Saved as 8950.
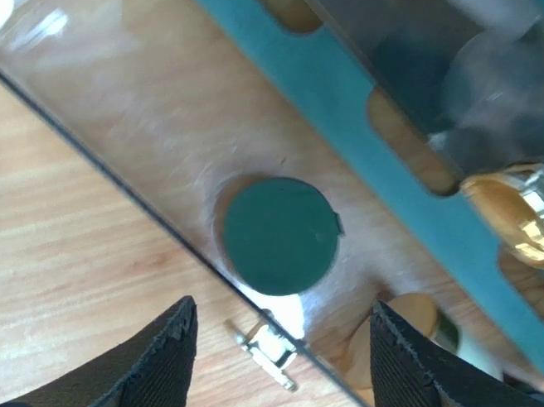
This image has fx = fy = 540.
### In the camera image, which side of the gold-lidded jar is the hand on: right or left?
left

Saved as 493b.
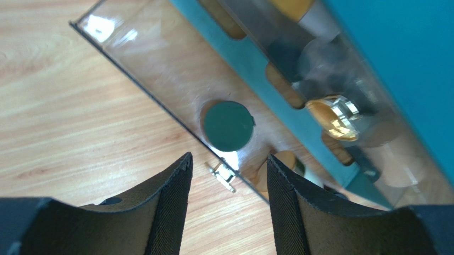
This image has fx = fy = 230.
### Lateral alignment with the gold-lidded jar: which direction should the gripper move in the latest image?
right

